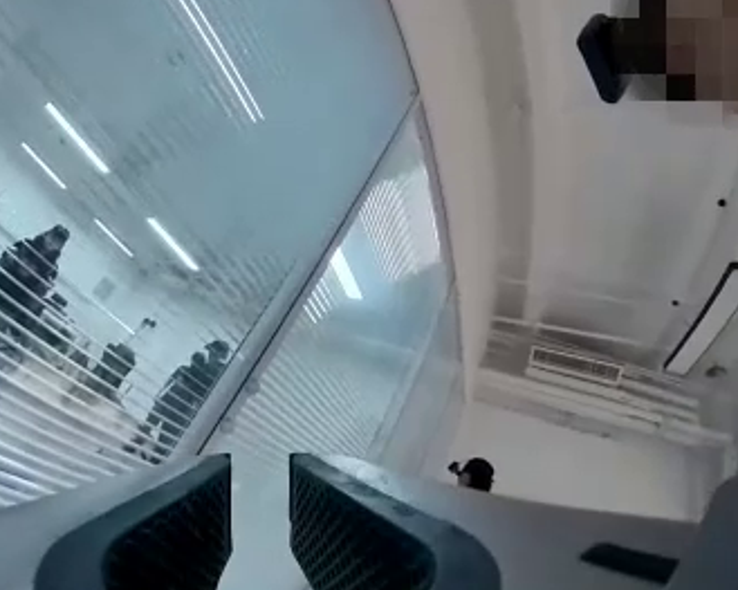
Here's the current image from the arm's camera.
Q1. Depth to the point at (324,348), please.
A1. 90.3 cm

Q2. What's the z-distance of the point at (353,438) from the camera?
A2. 121.1 cm

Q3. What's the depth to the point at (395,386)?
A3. 149.5 cm

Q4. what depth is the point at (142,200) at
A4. 41.3 cm

